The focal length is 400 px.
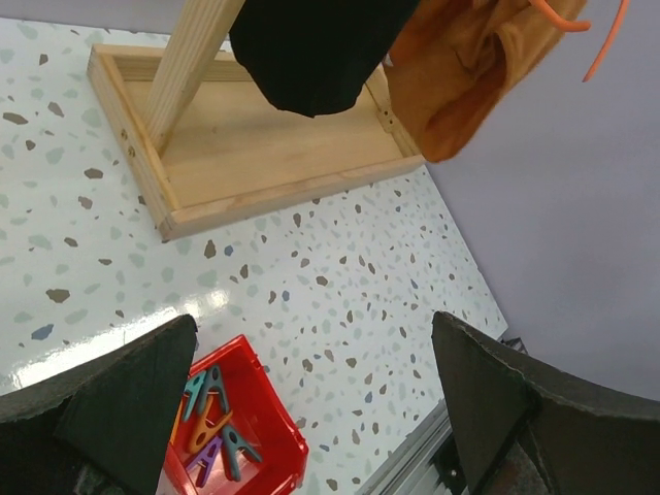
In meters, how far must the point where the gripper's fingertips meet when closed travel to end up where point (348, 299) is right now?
0.49

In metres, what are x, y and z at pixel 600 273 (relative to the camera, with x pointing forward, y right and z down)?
(0.746, 0.495, 0.043)

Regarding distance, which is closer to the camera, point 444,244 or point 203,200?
point 203,200

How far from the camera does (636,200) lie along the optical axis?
26.66 inches

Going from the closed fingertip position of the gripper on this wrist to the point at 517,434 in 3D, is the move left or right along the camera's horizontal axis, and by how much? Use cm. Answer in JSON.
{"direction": "right", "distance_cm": 4.5}

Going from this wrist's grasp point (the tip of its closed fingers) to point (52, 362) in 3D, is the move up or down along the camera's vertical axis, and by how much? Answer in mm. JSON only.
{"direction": "down", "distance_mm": 82}

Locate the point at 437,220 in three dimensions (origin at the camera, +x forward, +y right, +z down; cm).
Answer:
(87.4, 22.0, -6.7)

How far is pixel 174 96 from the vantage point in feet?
1.34

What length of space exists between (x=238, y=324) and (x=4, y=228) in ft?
0.86

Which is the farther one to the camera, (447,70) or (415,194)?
(415,194)

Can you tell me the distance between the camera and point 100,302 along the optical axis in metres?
0.42

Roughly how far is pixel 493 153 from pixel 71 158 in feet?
2.40

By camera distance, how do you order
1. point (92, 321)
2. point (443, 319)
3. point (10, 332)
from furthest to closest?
point (92, 321)
point (10, 332)
point (443, 319)

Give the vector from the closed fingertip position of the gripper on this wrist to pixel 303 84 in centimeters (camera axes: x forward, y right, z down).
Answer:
(25.5, -2.5, -19.2)

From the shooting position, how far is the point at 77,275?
418 mm

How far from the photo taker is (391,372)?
24.97 inches

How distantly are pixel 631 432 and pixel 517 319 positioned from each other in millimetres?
916

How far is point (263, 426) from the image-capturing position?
17.30 inches

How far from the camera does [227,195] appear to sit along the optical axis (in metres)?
0.56

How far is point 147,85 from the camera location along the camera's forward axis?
1.770 feet

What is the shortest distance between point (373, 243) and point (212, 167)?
30.4cm

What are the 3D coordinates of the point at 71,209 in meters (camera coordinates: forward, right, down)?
(0.437, -0.291, -0.045)

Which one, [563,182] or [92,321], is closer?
[92,321]

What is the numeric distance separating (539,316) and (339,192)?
1.665 ft

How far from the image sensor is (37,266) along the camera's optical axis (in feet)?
1.31

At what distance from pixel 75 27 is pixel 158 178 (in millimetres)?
256

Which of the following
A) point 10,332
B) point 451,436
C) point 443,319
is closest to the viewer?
point 443,319
